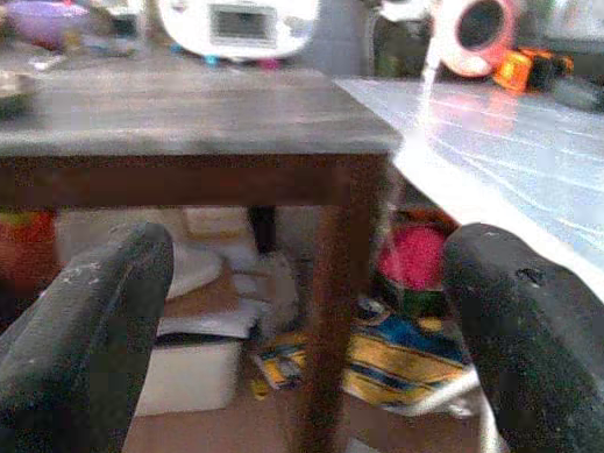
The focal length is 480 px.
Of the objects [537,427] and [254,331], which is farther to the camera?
[254,331]

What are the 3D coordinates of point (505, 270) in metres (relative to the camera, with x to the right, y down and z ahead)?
(0.034, 0.007, 0.082)

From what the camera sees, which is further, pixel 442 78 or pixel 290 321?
pixel 290 321

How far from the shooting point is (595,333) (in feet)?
0.214

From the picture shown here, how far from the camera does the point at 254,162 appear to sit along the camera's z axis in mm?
499

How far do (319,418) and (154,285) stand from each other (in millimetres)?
776

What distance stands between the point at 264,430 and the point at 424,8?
35.59 inches

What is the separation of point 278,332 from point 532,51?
0.753 metres

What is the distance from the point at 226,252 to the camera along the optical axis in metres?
1.083

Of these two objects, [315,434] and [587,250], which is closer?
[587,250]

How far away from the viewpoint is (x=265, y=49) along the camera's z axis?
0.803m

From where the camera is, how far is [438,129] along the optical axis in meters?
0.571

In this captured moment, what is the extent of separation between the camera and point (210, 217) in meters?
1.123

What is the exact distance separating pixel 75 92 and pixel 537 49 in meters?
0.805

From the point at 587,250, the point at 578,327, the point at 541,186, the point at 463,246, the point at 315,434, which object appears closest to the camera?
the point at 578,327

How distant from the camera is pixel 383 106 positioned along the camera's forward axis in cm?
66.3

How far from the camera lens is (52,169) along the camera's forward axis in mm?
452

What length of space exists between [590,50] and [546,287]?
106.3 centimetres

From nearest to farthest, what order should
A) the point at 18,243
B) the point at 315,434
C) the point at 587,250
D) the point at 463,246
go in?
1. the point at 463,246
2. the point at 587,250
3. the point at 315,434
4. the point at 18,243

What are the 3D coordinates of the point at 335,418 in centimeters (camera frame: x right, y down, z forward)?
(5.6, 32.5, 80.6)

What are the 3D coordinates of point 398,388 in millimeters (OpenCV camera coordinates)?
(185, 313, 925)

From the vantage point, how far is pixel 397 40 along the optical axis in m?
0.970

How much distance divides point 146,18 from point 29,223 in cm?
50.3
